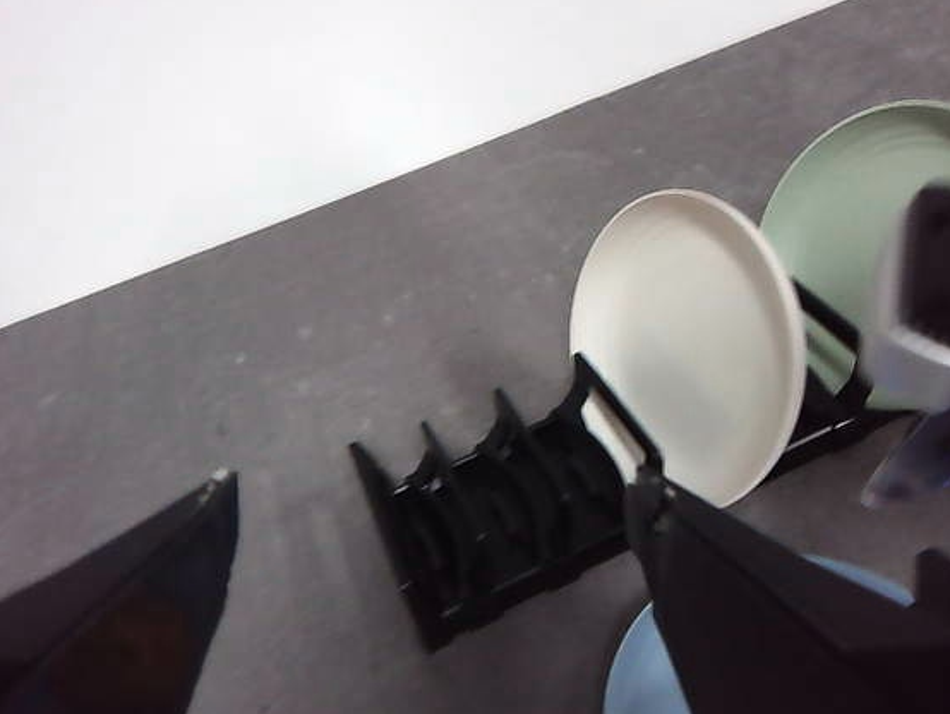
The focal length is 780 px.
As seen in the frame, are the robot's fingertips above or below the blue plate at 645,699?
In the frame, the robot's fingertips are above the blue plate at 645,699.
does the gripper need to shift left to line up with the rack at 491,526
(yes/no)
No
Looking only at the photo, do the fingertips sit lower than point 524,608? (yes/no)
No.
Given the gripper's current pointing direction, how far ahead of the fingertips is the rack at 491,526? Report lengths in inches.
13.2 in in the pointing direction.
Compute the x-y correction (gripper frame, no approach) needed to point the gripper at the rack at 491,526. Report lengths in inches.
It's 1.5 in to the right and 9.2 in down.
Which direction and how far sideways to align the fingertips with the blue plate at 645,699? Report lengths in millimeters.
Just about 118 mm to the right.
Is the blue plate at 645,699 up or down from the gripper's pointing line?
Shift down.
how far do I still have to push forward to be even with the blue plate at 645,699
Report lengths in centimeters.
About 22.5 cm, forward only.
